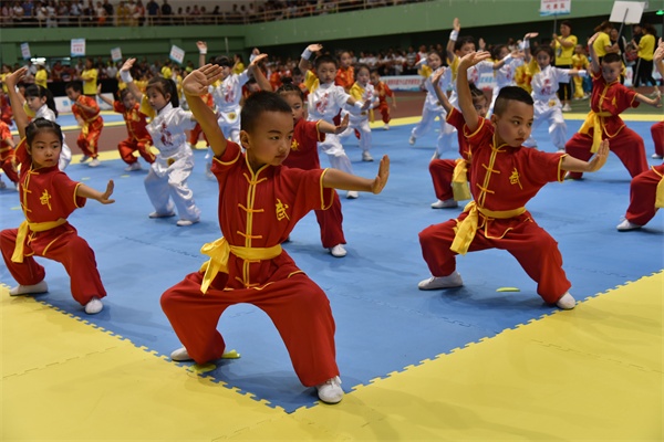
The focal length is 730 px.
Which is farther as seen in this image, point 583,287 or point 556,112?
point 556,112

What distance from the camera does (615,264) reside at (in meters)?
5.89

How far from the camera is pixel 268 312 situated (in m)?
3.86

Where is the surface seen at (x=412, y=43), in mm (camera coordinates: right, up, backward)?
(3567, 7896, -32500)

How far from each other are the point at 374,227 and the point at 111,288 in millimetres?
2868

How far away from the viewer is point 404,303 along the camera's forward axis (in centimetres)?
518

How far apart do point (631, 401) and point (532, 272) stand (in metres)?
1.57

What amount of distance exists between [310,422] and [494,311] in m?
1.96

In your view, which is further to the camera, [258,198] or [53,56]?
[53,56]

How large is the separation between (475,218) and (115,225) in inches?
182

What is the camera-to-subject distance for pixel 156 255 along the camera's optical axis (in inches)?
268

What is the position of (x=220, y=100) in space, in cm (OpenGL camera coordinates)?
(-172, 187, -1130)

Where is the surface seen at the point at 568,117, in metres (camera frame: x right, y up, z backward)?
(5.28, 2.31, -16.33)

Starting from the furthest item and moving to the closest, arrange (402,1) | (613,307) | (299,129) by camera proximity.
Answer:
(402,1) > (299,129) > (613,307)

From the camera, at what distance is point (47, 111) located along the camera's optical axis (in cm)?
995

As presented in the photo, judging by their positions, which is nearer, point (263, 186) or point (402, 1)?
point (263, 186)

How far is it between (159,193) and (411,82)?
22354 millimetres

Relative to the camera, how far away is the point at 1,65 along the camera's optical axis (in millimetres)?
30672

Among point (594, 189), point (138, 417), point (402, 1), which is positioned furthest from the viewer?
point (402, 1)

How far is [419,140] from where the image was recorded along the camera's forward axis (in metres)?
14.3

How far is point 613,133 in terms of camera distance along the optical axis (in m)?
8.41

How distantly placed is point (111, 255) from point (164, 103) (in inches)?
82.5

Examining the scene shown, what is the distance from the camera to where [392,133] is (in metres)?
15.9
